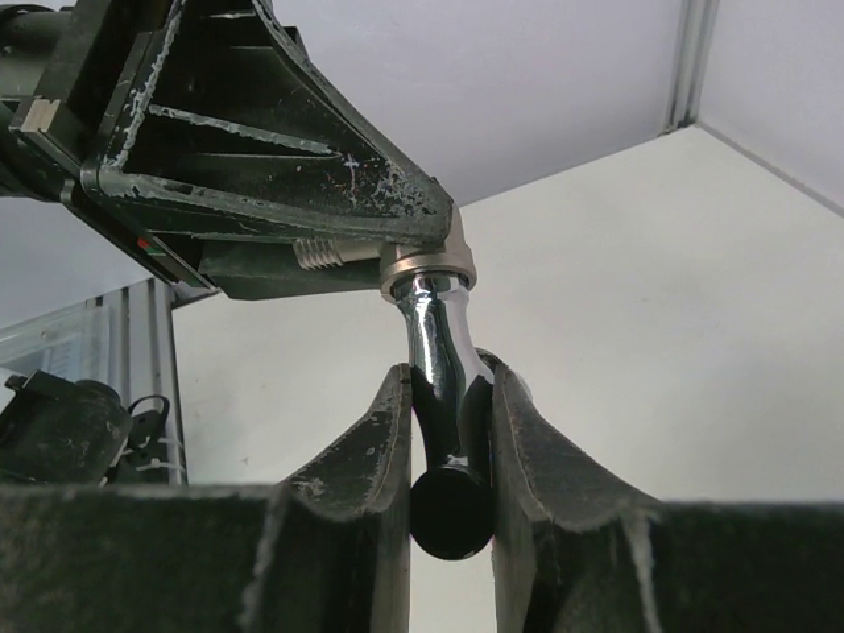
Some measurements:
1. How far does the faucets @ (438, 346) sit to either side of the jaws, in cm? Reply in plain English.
0.4 cm to the left to line up with the faucets @ (438, 346).
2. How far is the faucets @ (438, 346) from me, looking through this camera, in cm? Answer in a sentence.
Its depth is about 13.1 cm.
